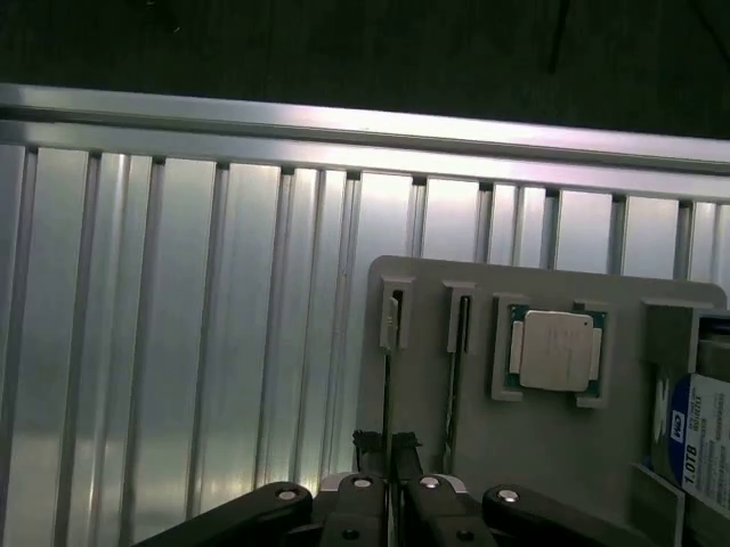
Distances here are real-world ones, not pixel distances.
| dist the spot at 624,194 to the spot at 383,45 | 39.7 in |
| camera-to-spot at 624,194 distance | 10.5 in |
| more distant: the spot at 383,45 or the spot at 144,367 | the spot at 383,45 |
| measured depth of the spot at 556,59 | 43.6 in |
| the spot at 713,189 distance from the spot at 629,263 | 2.7 in |
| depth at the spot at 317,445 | 10.5 in |
